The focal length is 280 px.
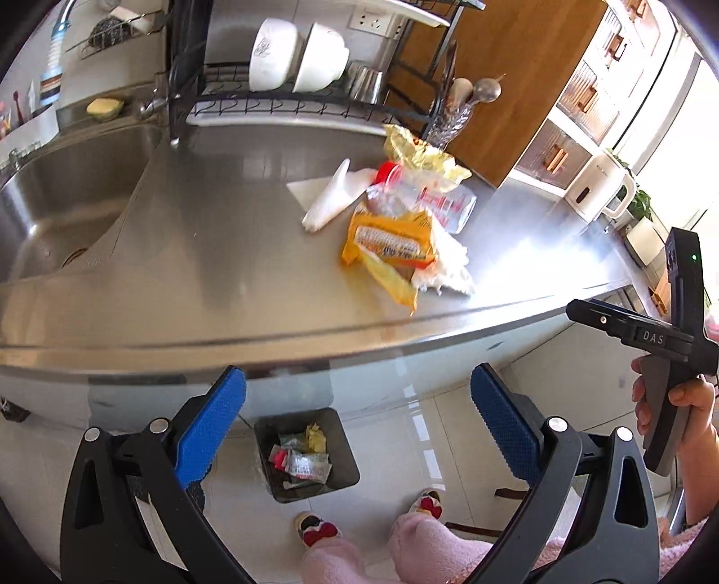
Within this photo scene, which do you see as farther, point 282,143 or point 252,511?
point 252,511

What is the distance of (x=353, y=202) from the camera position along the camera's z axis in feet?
1.029

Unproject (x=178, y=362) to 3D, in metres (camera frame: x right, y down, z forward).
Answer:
(-0.131, 0.053, 0.164)

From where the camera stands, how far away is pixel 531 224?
452 millimetres

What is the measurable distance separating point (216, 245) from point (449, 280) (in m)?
0.227

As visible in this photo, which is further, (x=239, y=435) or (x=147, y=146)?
(x=239, y=435)

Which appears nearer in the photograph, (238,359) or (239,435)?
(238,359)

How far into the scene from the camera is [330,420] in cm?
60.7

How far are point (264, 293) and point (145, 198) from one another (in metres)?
0.199

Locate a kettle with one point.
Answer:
(600, 189)

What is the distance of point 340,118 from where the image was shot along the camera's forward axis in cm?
38.2

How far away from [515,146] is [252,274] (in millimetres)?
493

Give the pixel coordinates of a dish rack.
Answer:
(288, 101)

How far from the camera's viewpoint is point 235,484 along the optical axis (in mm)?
680

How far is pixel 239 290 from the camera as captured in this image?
0.211 m

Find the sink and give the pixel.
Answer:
[59,189]

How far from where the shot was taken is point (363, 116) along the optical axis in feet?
1.300

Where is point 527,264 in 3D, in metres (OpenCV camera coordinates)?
(0.252, -0.037, 0.361)

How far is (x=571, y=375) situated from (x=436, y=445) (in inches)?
25.09

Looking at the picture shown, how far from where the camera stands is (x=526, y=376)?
1.084m
